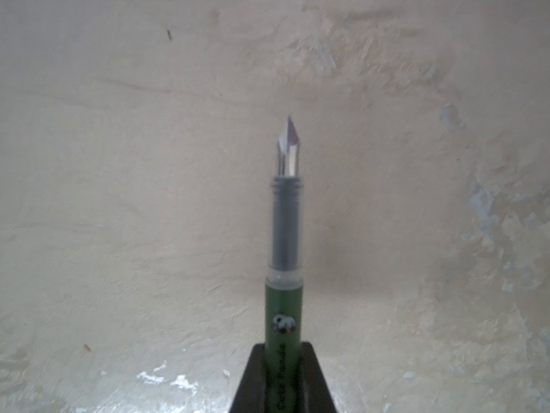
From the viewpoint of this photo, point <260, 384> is 7.3 centimeters away.
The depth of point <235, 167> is 13.6 centimeters.
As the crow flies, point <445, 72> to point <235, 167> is 11.6 centimeters.
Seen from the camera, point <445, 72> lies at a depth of 13.5 centimeters.
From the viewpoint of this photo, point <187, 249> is 13.6 centimeters away.
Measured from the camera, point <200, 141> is 13.7 centimeters away.
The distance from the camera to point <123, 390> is 13.5 centimeters.
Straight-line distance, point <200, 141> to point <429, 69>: 12.3 centimeters.
